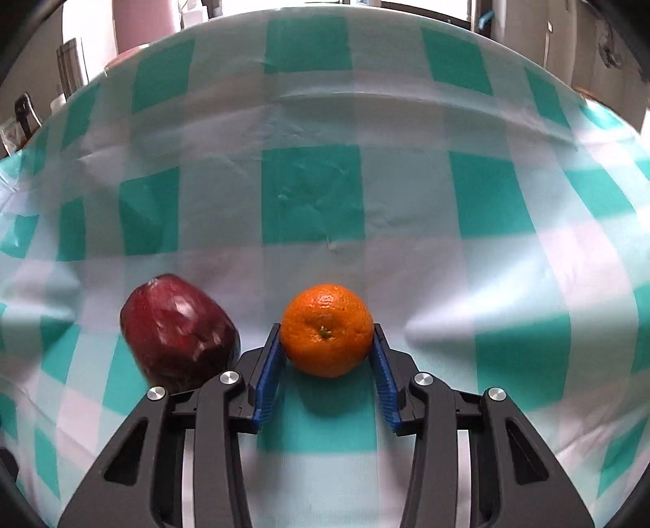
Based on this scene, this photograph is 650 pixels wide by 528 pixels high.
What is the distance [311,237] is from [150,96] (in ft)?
0.537

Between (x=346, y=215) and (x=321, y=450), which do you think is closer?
(x=321, y=450)

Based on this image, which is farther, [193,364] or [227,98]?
[227,98]

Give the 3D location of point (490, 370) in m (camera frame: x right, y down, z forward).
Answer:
(0.084, 0.053, 0.101)

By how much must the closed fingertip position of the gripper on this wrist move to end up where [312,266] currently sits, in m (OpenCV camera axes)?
(-0.009, -0.037, 0.002)

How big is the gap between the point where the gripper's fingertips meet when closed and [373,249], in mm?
52

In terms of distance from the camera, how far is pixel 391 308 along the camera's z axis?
0.412 feet

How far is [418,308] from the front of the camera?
0.406 ft

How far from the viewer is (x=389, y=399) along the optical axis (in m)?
0.072

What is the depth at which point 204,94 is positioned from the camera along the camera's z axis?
119mm

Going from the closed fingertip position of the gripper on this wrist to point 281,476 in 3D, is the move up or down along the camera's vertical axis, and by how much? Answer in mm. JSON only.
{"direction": "down", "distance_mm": 55}

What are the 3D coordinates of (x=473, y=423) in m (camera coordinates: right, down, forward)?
(0.049, 0.051, 0.060)

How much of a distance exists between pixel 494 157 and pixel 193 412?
8.21 inches

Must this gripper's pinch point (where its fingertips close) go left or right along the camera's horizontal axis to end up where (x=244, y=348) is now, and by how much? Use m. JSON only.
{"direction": "left", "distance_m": 0.044}

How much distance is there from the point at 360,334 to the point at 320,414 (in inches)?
1.70

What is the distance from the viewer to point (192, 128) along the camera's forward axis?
12.4 cm

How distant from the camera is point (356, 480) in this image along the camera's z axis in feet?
0.259

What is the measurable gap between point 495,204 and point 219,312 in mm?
163

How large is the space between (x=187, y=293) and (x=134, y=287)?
8.4 centimetres

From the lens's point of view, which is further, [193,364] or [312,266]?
[312,266]

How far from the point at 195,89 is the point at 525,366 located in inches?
10.07

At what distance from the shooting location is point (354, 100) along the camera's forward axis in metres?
0.125

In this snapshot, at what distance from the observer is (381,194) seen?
0.134 metres

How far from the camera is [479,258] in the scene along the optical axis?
0.397 feet

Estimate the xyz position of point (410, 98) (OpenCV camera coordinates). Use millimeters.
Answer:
(54, -108, 125)
